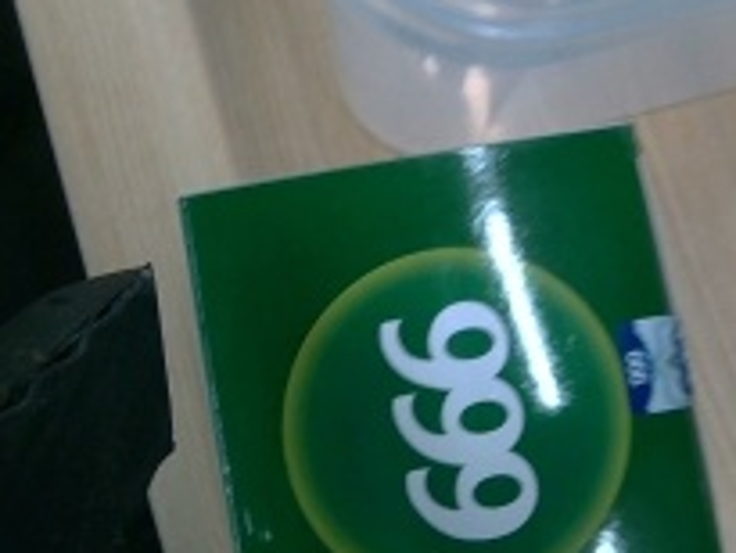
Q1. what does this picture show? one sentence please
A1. a green box with 999 printed in a circle lies on a light wood-look surface, next to a clear plastic container and a dark object at the left.

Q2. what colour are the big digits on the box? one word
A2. white

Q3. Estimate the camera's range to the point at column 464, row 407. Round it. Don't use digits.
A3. Twelve centimetres

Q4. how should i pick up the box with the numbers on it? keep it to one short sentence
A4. grip it gently by its opposite sides so you don't crush it.

